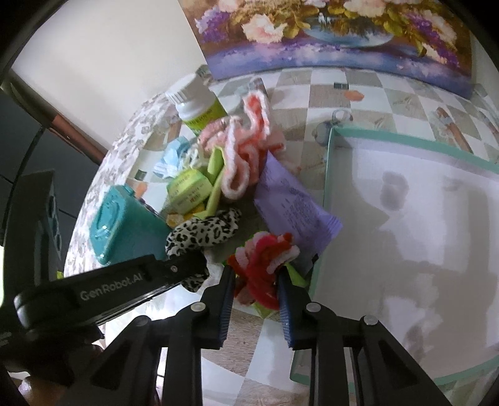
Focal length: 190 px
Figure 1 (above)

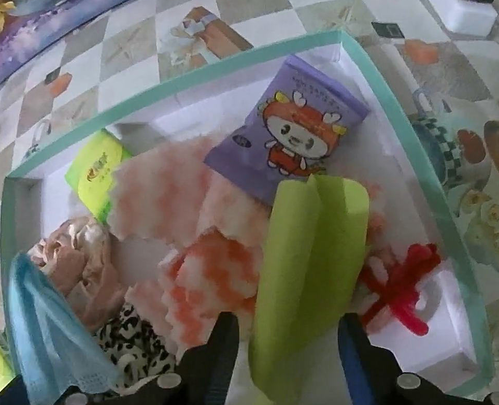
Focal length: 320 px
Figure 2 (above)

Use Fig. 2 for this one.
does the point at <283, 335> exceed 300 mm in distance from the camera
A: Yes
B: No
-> B
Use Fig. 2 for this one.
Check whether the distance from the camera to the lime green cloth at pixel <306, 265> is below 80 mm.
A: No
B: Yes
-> A
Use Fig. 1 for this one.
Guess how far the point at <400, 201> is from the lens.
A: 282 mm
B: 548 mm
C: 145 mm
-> C
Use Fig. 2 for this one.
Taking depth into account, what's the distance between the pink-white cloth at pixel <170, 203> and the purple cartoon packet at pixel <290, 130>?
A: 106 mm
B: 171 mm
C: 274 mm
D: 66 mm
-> D
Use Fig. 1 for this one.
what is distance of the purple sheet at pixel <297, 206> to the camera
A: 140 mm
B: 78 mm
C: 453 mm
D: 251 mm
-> A
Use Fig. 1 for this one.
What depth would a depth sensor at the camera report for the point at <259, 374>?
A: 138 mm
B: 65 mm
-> A
